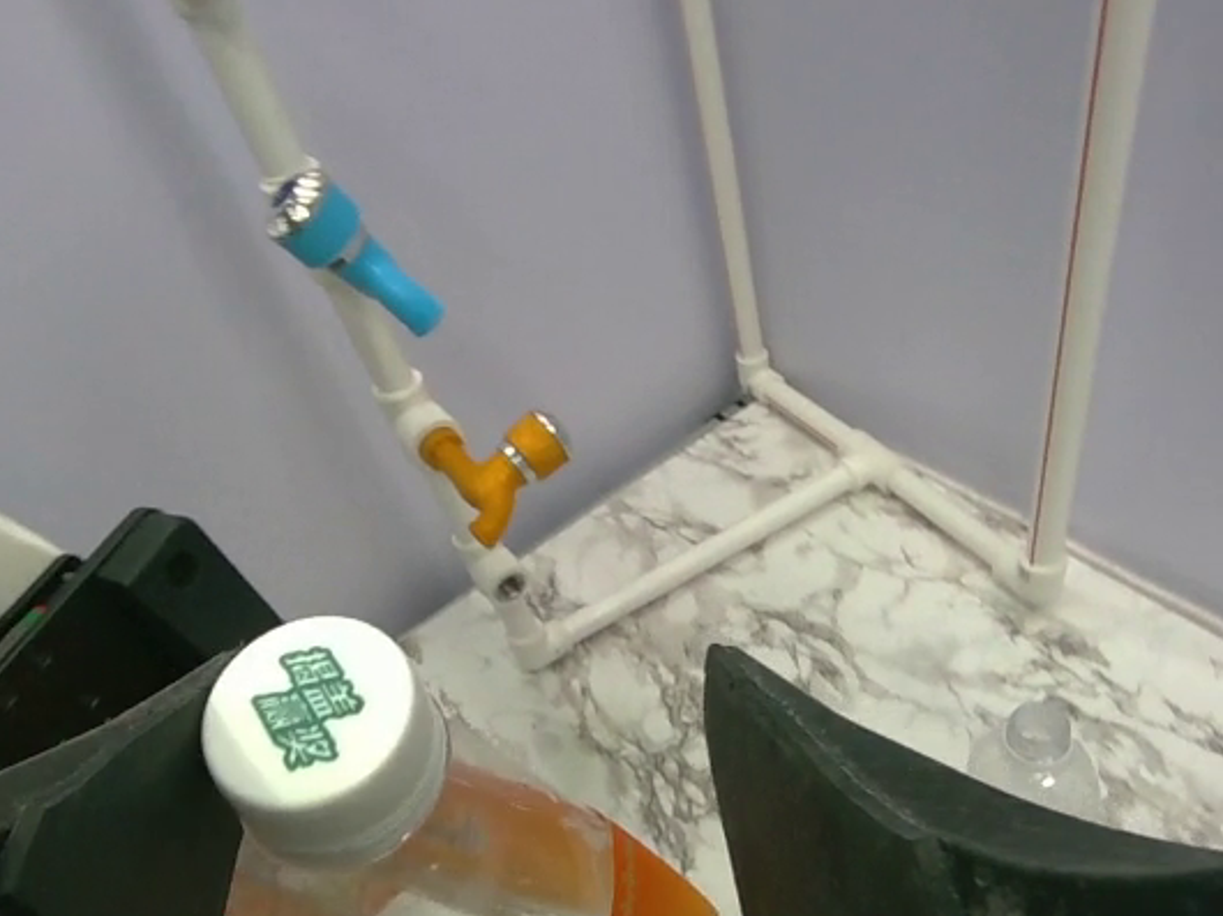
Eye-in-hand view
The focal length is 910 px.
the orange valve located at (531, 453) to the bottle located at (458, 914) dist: 41 centimetres
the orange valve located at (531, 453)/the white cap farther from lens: the orange valve
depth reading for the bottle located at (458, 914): 15 centimetres
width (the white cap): 3 centimetres
